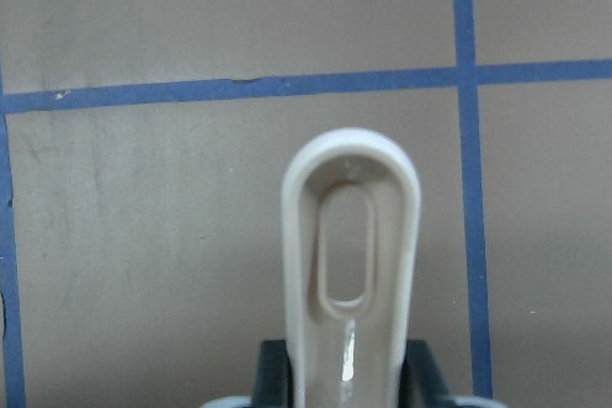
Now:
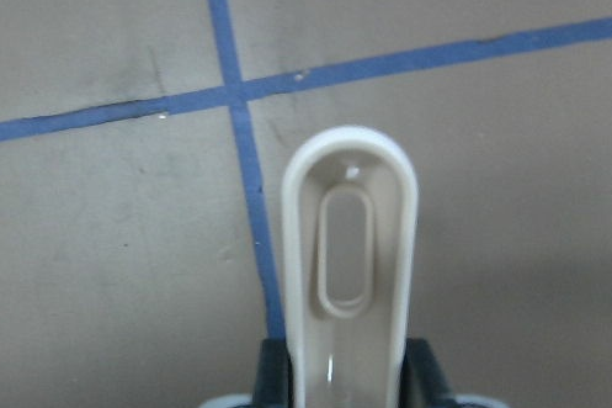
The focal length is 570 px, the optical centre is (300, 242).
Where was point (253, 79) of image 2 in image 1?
[13, 93]
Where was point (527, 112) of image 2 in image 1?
[275, 153]
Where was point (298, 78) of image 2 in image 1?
[58, 97]
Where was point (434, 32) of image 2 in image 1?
[193, 67]
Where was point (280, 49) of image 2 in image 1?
[43, 67]
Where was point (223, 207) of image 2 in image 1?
out of view
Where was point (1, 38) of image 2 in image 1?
out of view
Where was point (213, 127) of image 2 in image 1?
out of view
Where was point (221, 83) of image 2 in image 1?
out of view
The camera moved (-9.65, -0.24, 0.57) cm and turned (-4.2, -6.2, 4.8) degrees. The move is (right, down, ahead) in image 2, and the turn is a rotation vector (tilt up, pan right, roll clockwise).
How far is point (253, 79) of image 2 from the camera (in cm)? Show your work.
In image 1: (13, 93)
Lens distortion: small
Corrected for the turn = (13, 93) rotated by (4.2, 6.2, -4.8) degrees = (69, 77)
Disparity in x = 69 − 253 = -184 px
Pixels from centre = 69 − 300 = -231 px
Depth = (focal length × move right − pixels from centre × move ahead) / disparity = (570 × (-9.65) − (-231) × 0.57) / (-184) = (-5500.5 − (-131.67)) / (-184) = -5368.83 / (-184) = 29.2 cm
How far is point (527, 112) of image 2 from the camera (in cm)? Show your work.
In image 1: (275, 153)
Lens distortion: small
Corrected for the turn = (275, 153) rotated by (4.2, 6.2, -4.8) degrees = (328, 109)
Disparity in x = 328 − 527 = -199 px
Pixels from centre = 328 − 300 = 28 px
Depth = (focal length × move right − pixels from centre × move ahead) / disparity = (570 × (-9.65) − 28 × 0.57) / (-199) = (-5500.5 − 15.96) / (-199) = -5516.46 / (-199) = 27.7 cm
